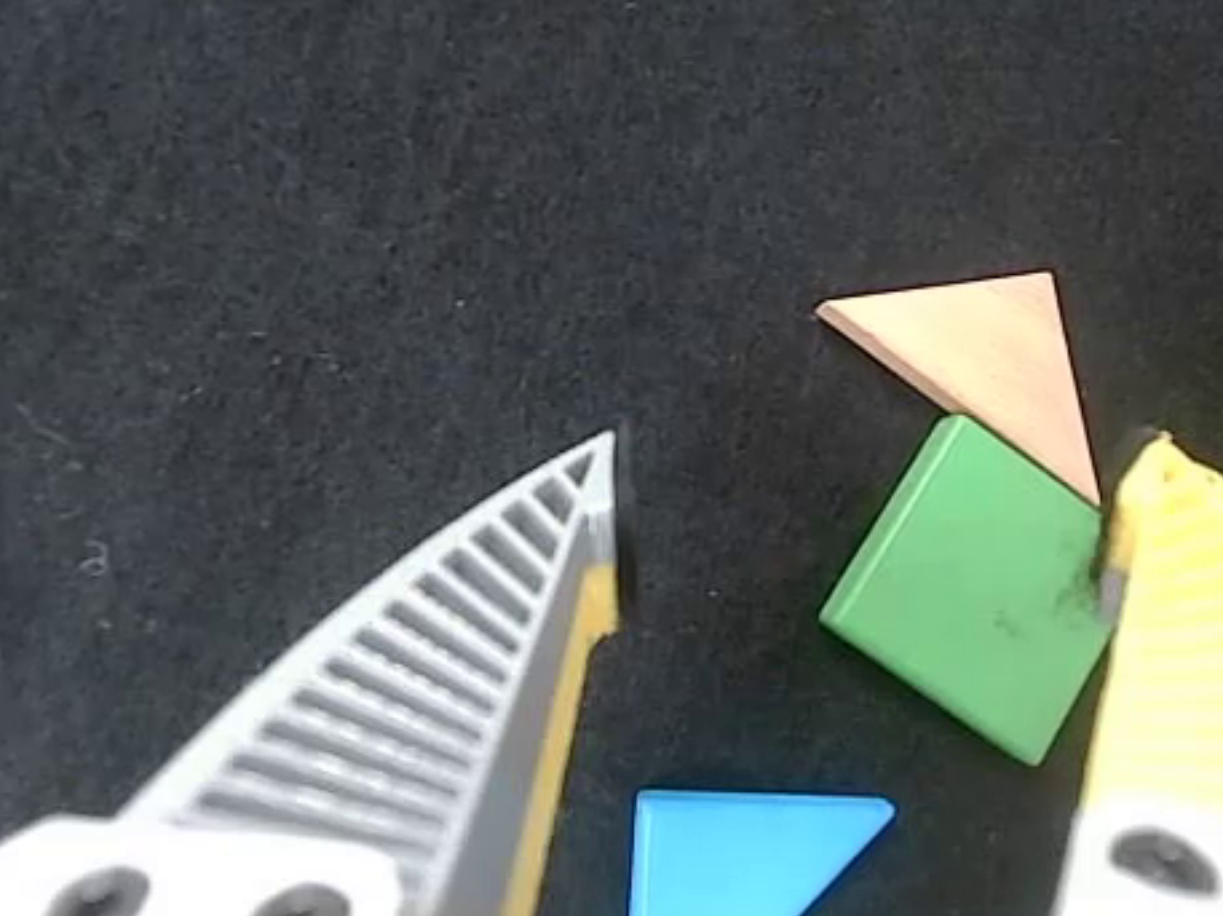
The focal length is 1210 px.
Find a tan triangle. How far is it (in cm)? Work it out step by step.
Location: (967, 360)
Edge pixels: (953, 411), (1041, 271)
Span in the image = √((1041 - 953)² + (411 - 271)²) = 165 px
True span ≈ 2.6 cm
Distance from the camera = focal length · true span / span in the image = 1210 · 2.6 / 165 = 19.1 cm
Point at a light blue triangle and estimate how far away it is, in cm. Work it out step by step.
Location: (739, 850)
Edge pixels: (630, 866), (849, 866)
Span in the image = 849 - 630 = 219 px
True span ≈ 2.9 cm
Distance from the camera = focal length · true span / span in the image = 1210 · 2.9 / 219 = 16.0 cm
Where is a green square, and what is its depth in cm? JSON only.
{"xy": [972, 582], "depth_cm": 16.7}
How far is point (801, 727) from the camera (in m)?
0.168
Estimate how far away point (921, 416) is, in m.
0.178
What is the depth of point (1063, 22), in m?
0.191
